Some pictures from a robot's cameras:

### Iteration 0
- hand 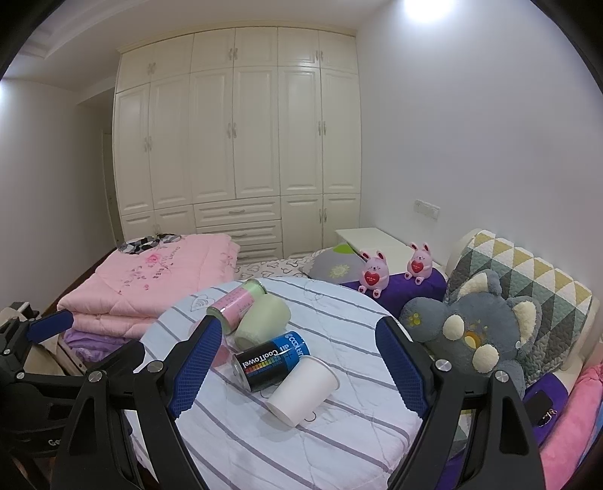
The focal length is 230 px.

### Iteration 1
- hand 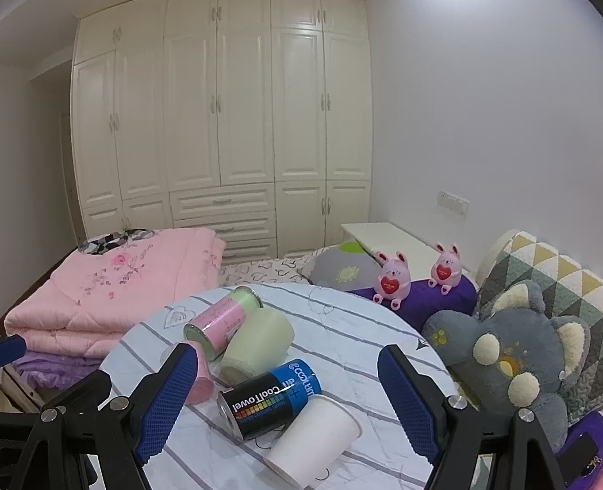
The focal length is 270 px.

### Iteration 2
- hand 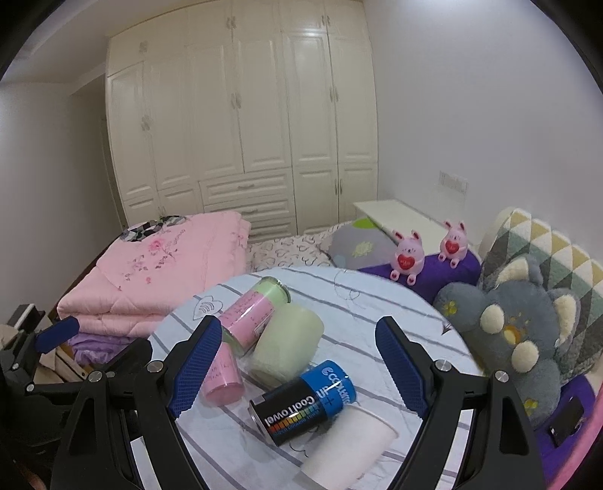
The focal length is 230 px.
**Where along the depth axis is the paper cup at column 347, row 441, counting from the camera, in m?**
Around 0.158 meters.

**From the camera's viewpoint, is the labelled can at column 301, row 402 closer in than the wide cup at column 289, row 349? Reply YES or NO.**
YES.

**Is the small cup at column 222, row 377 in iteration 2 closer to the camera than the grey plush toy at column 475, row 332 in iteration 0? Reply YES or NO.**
YES.

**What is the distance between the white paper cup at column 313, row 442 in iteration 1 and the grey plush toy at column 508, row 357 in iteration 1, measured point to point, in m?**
Around 0.650 meters.

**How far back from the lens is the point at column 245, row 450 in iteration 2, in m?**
Around 0.193 meters.

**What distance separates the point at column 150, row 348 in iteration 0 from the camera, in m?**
Around 0.372 meters.

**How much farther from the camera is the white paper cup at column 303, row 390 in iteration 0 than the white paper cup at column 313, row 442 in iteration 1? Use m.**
0.056 meters.

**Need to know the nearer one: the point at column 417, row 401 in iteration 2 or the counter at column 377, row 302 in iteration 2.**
The point at column 417, row 401 in iteration 2.

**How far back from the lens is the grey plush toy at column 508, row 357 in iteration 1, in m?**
Around 0.530 meters.

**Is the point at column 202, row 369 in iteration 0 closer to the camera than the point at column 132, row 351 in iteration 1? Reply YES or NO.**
YES.

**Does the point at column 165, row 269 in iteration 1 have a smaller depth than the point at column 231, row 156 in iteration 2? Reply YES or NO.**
YES.

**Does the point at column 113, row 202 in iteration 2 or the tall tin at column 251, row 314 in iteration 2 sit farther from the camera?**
The point at column 113, row 202 in iteration 2.

